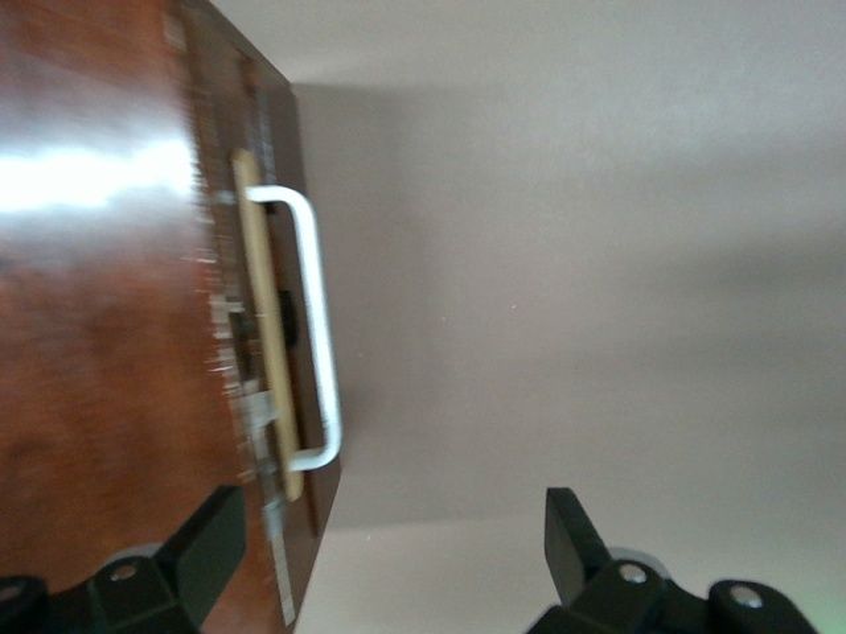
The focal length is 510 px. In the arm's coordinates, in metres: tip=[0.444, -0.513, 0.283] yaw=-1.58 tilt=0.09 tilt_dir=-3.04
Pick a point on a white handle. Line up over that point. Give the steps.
White handle: pixel (307, 458)
Going straight down, the gripper lands at: (411, 333)
Gap right in the picture ≈ -0.061 m
Gap up in the picture ≈ -0.043 m
Picture right, in the arm's axes = (cos(yaw), sin(yaw)) = (cos(-1.58), sin(-1.58)) = (-0.009, -1.000)
Picture up, in the arm's axes = (-sin(yaw), cos(yaw)) = (1.000, -0.009)
Move = gap right * picture right + gap up * picture up = -0.061 * (-0.009, -1.000) + (-0.043) * (1.000, -0.009) = (-0.042, 0.061) m
Target = tip + move = (0.444, -0.513) + (-0.042, 0.061) = (0.402, -0.452) m
Length of the move = sqrt((-0.042)^2 + 0.061^2) = 0.074 m
Lined up before moving (within 0.02 m)? 0.074 >= 0.02, so no
